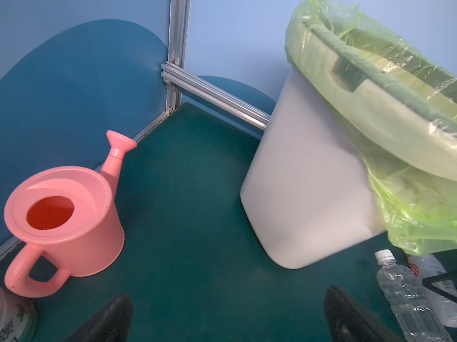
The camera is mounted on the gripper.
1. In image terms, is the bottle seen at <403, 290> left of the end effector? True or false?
false
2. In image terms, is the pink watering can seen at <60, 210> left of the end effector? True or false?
true
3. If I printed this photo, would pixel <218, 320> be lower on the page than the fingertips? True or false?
true
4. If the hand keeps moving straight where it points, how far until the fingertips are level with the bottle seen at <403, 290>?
approximately 16.9 centimeters
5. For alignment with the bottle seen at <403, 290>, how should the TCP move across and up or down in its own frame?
right 33.2 centimeters, down 23.3 centimeters
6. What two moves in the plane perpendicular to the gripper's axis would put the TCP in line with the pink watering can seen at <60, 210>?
left 19.5 centimeters, down 4.0 centimeters
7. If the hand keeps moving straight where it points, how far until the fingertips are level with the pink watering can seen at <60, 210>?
approximately 13.3 centimeters
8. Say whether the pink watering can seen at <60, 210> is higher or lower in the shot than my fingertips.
higher
